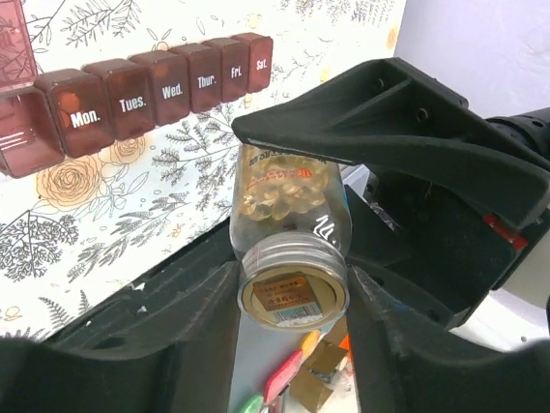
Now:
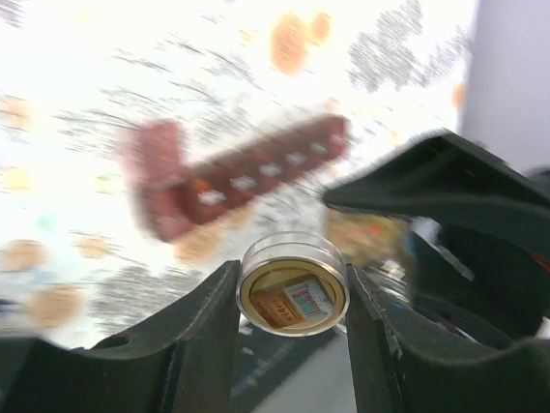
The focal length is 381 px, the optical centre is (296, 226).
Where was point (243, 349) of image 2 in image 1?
[138, 308]
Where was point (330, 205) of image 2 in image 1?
[249, 141]
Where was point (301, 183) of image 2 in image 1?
[214, 116]
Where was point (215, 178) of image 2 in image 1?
[90, 93]
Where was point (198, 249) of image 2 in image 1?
[69, 187]
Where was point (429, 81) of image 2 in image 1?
[367, 16]
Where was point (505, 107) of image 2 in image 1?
[436, 59]
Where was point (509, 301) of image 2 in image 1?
[444, 267]
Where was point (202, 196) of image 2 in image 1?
[73, 117]
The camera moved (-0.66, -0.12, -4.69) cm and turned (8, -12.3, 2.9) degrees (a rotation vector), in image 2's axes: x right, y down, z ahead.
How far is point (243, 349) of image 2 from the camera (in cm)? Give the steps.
Match in image 1: (138, 308)
Lens distortion: small
Corrected for the turn = (138, 308) rotated by (-8, 12.3, -2.9) degrees = (228, 365)
Shift in y = 365 - 349 = 16 px
Pixels from centre = 365 - 226 = 139 px
Depth = (focal length * move down - pixels from centre * move ahead) / shift = (381 * (-0.12) - 139 * (-4.69)) / 16 = (-45.72 - (-651.91)) / 16 = 606.19 / 16 = 37.9 cm
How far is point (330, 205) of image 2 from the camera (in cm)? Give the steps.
Match in image 1: (249, 141)
Lens distortion: small
Corrected for the turn = (249, 141) rotated by (-8, 12.3, -2.9) degrees = (329, 196)
Shift in y = 196 - 205 = -9 px, too small to triangulate
Estimated depth: about 21.1 cm
